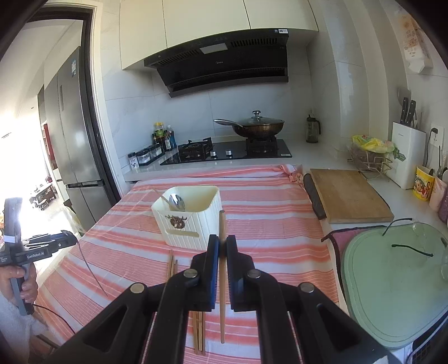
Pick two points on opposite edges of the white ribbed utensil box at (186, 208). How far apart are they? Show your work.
True span ≈ 17.8 cm
Edge pixels: (186, 186), (186, 248)
Apparent span = 248 - 186 = 62 px
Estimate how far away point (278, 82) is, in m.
0.95
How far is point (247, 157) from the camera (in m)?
0.87
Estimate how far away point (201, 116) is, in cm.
127.1
